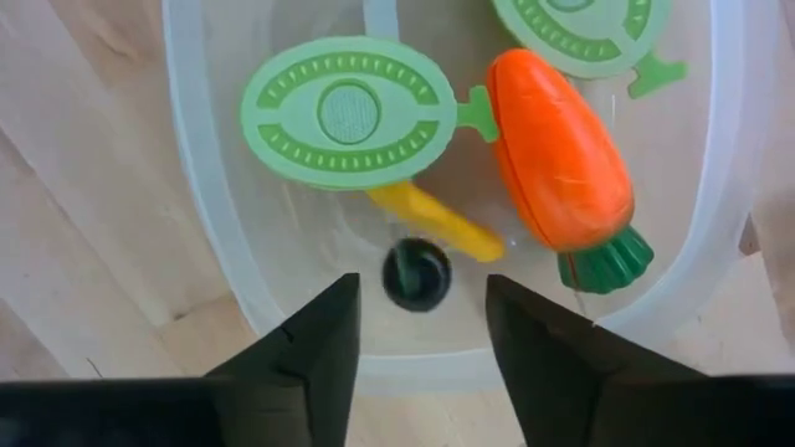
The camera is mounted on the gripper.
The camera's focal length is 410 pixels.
- the carrot at 562,163 size along longest axis: 8.6 centimetres
- the small green lime-like fruit at 349,109 estimated length: 7.0 centimetres
- the carrot at 562,163 measured width: 3.5 centimetres
- grip width for the small green lime-like fruit at 349,109: 4.8 centimetres
